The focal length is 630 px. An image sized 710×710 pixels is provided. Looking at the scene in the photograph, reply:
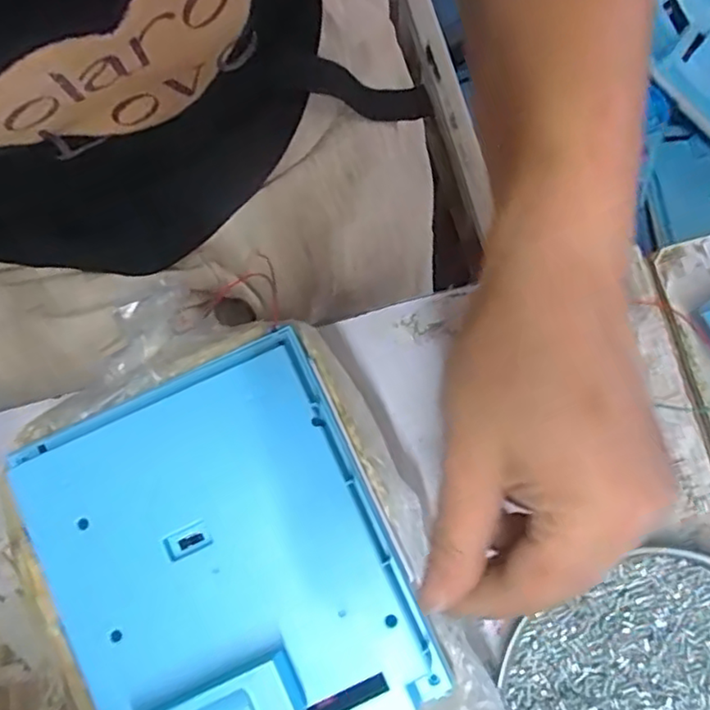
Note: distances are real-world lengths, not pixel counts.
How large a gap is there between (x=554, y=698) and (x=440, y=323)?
180 mm

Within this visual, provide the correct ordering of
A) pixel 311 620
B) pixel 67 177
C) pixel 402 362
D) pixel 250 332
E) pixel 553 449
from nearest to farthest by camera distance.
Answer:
pixel 553 449 < pixel 311 620 < pixel 250 332 < pixel 402 362 < pixel 67 177

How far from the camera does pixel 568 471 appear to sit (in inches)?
6.77

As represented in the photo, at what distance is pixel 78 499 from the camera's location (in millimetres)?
251

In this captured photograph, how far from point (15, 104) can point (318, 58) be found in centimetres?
22.9

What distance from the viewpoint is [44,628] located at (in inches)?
10.18

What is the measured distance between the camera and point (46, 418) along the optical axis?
28.2cm

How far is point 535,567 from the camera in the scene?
181mm

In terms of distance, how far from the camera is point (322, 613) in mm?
234

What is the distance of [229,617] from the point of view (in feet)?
0.773

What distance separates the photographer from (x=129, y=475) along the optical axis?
252 mm

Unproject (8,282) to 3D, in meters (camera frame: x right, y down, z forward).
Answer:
(-0.203, -0.041, 0.391)

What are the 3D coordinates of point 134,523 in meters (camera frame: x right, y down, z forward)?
(-0.085, 0.066, 0.248)

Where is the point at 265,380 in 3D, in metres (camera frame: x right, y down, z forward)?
(-0.035, 0.011, 0.256)

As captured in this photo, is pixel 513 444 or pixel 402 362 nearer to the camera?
pixel 513 444

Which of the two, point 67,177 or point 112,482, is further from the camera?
point 67,177

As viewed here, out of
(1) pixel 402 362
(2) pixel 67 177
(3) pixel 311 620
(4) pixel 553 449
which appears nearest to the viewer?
(4) pixel 553 449

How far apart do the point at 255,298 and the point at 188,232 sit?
2.38 inches

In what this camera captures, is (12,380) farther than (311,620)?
Yes

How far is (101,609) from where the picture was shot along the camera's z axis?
24.1 cm

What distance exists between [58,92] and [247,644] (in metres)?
0.198

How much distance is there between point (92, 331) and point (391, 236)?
0.197 m

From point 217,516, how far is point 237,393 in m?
0.049
